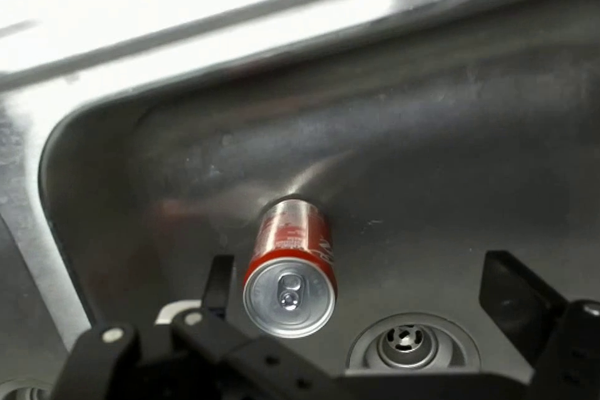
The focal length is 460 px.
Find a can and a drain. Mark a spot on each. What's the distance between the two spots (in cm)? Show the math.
Can: pixel (289, 282), depth ≈ 27.0 cm
Drain: pixel (411, 341), depth ≈ 39.8 cm
Difference across the image ≈ 13.0 cm
Depth difference = 39.8 − 27.0 = 12.8 cm
Distance = √(difference across the image² + depth difference²) = √(13.0² + 12.8²) = 18.2 cm
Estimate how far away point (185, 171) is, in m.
0.361
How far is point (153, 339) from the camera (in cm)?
11.6
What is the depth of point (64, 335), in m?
0.265
